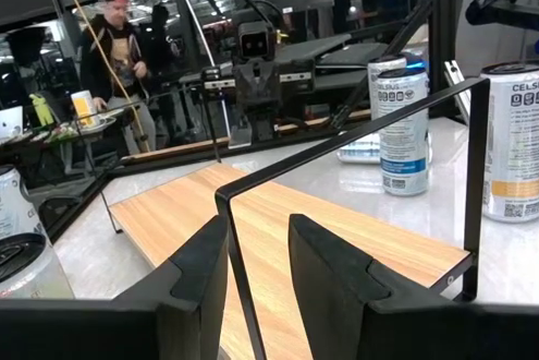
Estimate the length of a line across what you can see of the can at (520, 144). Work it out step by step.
Physical size ≈ 15.7 cm
Endpoints: (519, 62), (521, 222)
Size in the image = √((521 − 519)² + (222 − 62)²) = 160 px
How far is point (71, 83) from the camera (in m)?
3.315
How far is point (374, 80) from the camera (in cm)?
45.8
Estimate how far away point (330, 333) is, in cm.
7.3
